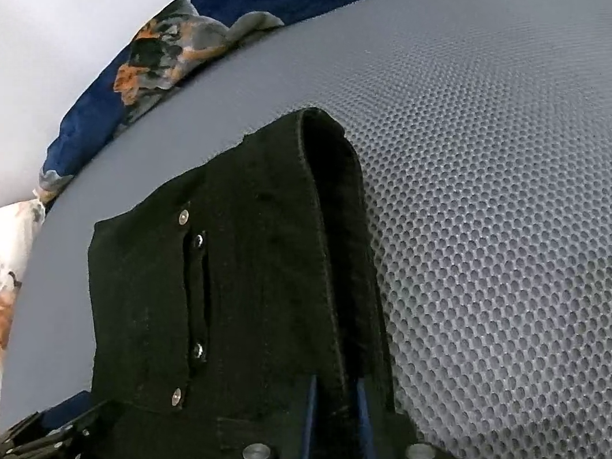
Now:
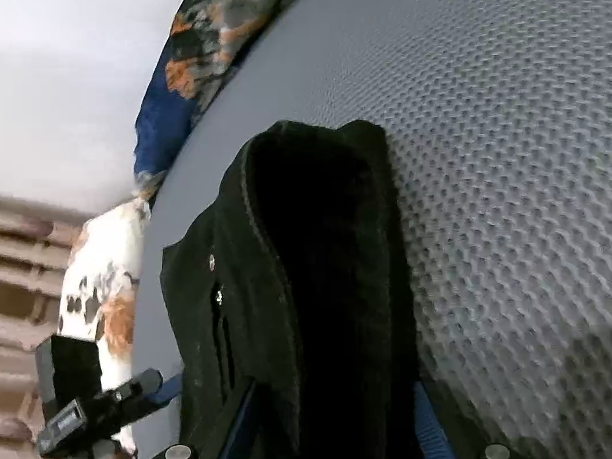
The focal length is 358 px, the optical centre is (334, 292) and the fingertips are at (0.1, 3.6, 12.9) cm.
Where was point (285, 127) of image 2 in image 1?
[320, 111]
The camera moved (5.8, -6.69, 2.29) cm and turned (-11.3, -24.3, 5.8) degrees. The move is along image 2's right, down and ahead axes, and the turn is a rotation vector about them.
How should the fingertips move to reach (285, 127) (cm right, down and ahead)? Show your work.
Same point in image 1: (320, 111)
Lens distortion: large, but it mostly cancels out here
Corrected for the turn = (320, 111) rotated by (11.3, 24.3, -5.8) degrees = (461, -13)
Shift in x = 461 - 285 = 176 px
Pixels from centre = 461 - 334 = 127 px
Depth = (focal length * move right - pixels from centre * move ahead) / shift = (358 * 5.8 - 127 * 2.29) / 176 = (2076.4 - 290.83) / 176 = 1785.57 / 176 = 10.1 cm
Right of the camera: about -1.5 cm
Down from the camera: about -5.0 cm
From the fingertips = (right, down, depth) - fingertips = (-1.5, -5.0, 10.1) - (0.1, 3.6, 12.9) = (-1.6, -8.6, -2.8) cm
Would closing now pinch that exact spot? no
